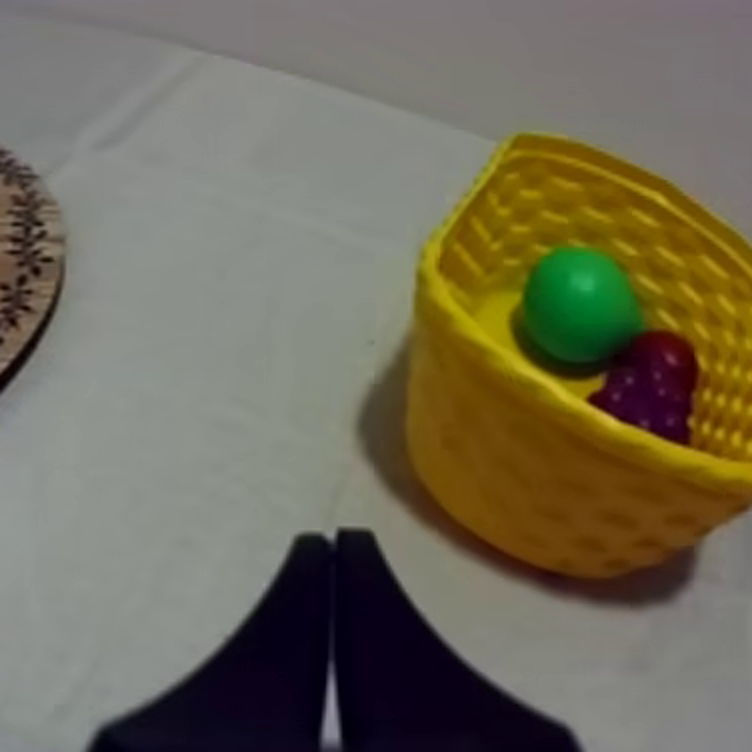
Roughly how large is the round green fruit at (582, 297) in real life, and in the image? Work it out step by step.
Actual span ≈ 6.4 cm
Opposite edges: (582, 249), (582, 363)
Span in pixels = 363 − 249 = 114 px
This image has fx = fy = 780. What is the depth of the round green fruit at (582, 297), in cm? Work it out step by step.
Depth = focal length × actual span / span in pixels = 780 × 6.4 / 114 = 43.8 cm
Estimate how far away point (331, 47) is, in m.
0.608
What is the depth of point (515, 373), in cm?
26.0
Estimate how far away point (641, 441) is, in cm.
25.2
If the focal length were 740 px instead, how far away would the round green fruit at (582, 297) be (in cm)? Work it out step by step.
Depth = focal length × actual span / span in pixels = 740 × 6.4 / 114 = 41.5 cm
